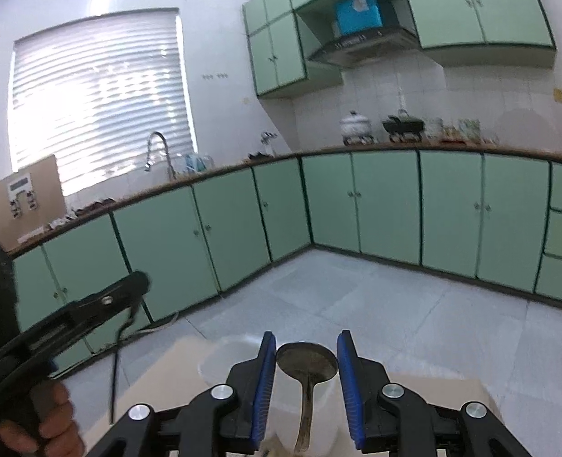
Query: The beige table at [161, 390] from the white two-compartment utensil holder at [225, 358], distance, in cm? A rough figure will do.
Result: About 21cm.
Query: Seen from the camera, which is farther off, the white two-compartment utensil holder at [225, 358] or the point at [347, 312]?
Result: It would be the point at [347, 312].
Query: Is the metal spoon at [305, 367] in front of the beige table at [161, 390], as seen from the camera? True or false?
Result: True.
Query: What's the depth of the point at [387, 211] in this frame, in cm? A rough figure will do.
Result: I'd estimate 165cm.
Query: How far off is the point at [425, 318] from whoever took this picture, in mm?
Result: 1154mm or so.
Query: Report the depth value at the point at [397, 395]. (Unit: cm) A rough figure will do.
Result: About 6cm from the camera.
